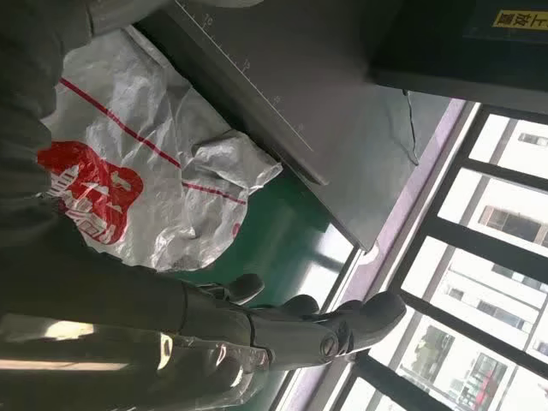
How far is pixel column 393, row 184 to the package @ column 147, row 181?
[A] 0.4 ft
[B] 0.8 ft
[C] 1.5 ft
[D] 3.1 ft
[C] 1.5 ft
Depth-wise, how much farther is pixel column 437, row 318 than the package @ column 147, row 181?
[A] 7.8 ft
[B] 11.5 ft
[A] 7.8 ft
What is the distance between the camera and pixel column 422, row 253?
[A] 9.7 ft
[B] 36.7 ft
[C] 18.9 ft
[A] 9.7 ft
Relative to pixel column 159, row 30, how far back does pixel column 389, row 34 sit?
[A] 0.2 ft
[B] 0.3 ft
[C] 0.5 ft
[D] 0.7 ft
[C] 0.5 ft
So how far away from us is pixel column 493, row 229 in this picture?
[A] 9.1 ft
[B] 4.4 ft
[A] 9.1 ft
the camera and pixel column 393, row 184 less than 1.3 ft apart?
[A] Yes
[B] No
[B] No
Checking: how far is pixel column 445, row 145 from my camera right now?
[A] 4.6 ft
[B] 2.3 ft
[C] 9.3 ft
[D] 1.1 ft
[C] 9.3 ft
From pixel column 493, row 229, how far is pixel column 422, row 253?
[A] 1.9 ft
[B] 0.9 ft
[A] 1.9 ft
